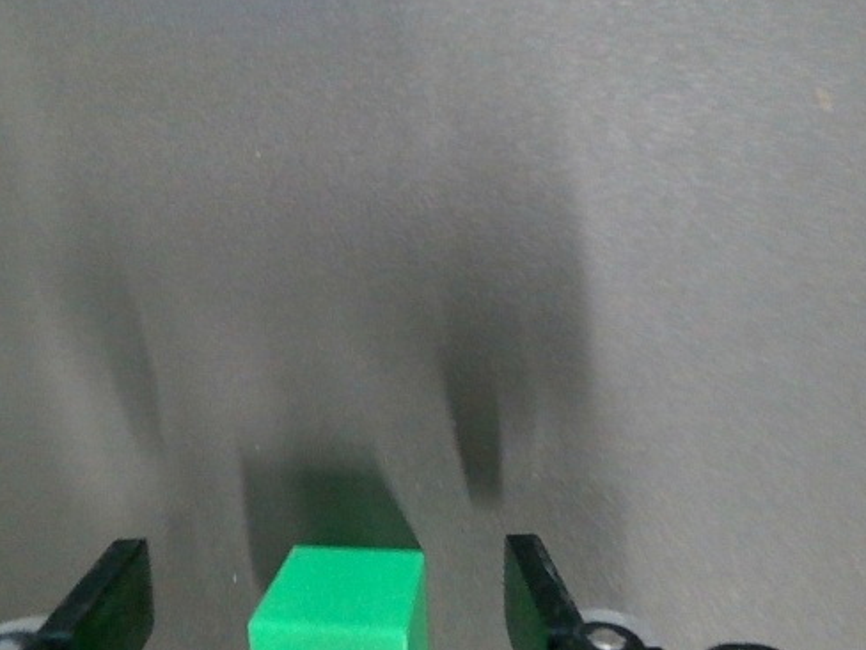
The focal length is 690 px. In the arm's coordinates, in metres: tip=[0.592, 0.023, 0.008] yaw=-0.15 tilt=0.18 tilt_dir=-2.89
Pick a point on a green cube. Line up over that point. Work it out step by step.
Green cube: at (338, 627)
Spot straight below the gripper: (329, 589)
Offset right in the image ≈ 0.006 m
Offset up in the image ≈ 0.002 m
Image right, in the arm's axes = (cos(yaw), sin(yaw)) = (cos(-0.15), sin(-0.15)) = (0.989, -0.149)
Image up, in the arm's axes = (-sin(yaw), cos(yaw)) = (0.149, 0.989)
Move = offset right · image right + offset up · image up = 0.006 · (0.989, -0.149) + 0.002 · (0.149, 0.989) = (0.006, 0.001) m
New position = tip + move = (0.592, 0.023) + (0.006, 0.001) = (0.598, 0.024) m
Length of the move = √(0.006² + 0.001²) = 0.006 m
Lined up already (within 0.02 m)? 0.006 < 0.02, so yes
